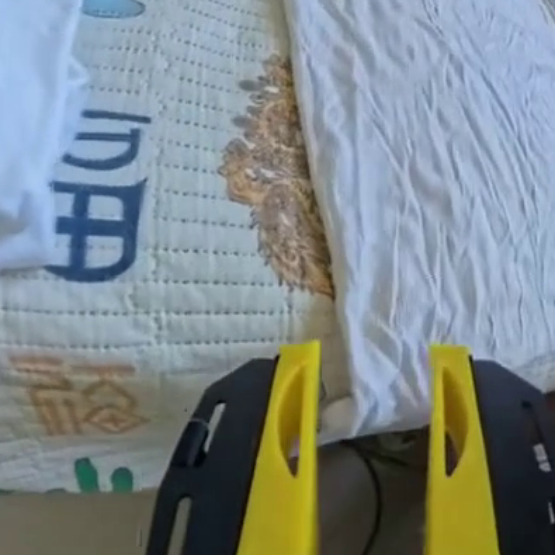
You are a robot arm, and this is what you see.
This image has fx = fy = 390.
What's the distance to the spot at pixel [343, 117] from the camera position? 9.6 inches
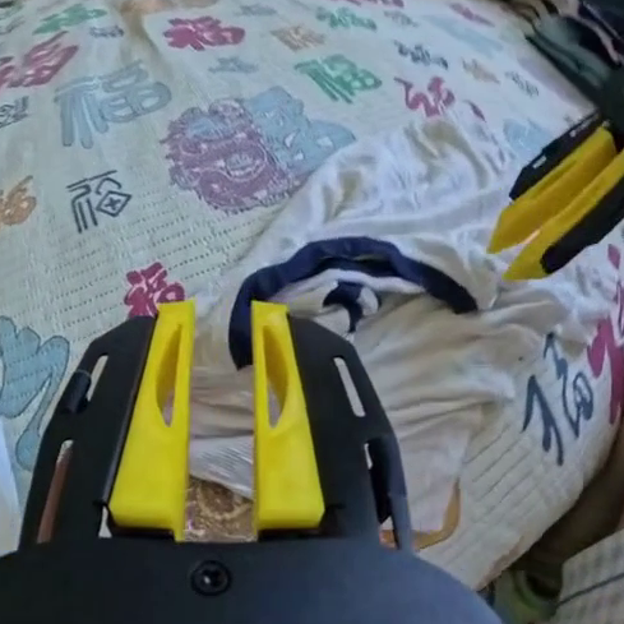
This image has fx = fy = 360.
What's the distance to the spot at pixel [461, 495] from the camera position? 9.4 inches
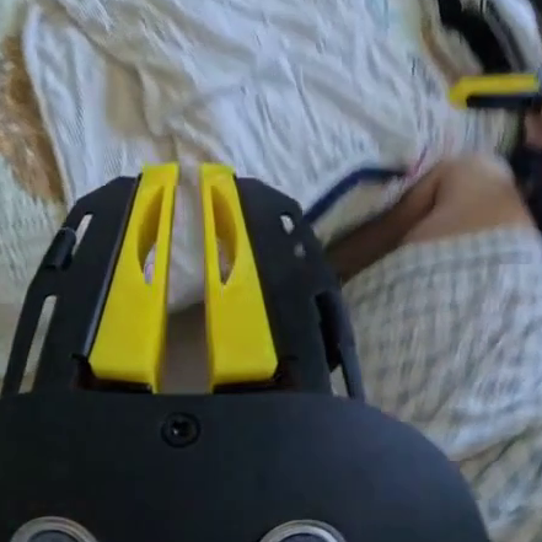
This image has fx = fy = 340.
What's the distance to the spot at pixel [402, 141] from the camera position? 17.6 inches
